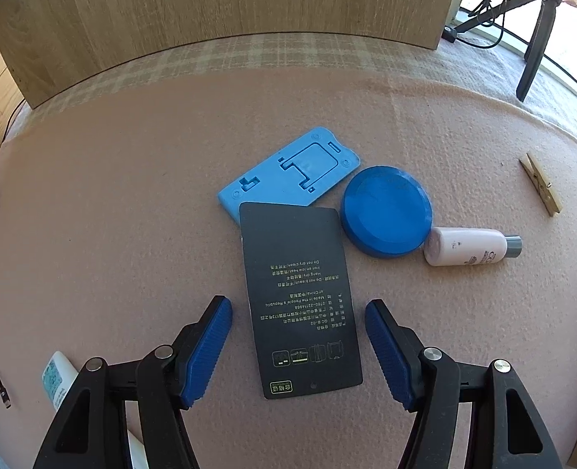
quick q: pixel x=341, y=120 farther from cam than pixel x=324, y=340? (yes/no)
yes
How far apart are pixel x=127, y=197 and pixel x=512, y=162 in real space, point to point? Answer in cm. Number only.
29.2
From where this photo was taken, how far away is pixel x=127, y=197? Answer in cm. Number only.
14.6
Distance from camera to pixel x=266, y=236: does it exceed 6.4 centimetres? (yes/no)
yes
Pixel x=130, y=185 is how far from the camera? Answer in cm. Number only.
14.8
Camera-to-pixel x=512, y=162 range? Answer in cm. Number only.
14.8
